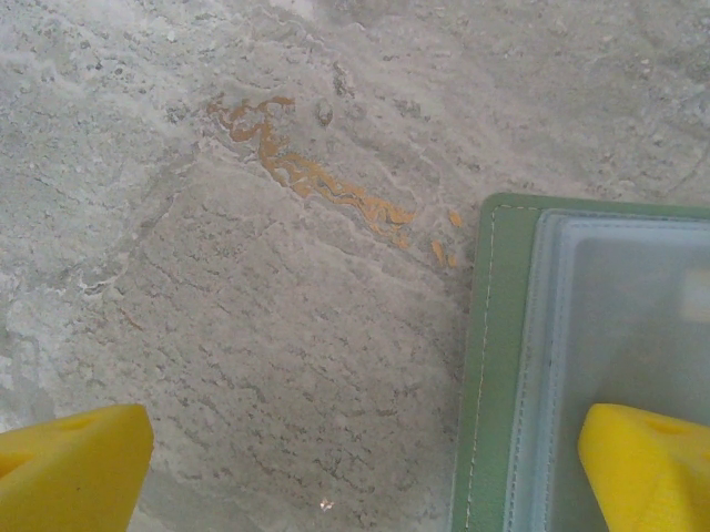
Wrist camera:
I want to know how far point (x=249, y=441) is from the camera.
11.8 cm
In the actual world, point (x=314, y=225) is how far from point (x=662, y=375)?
9.0 cm
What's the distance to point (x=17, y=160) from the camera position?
14.6 cm
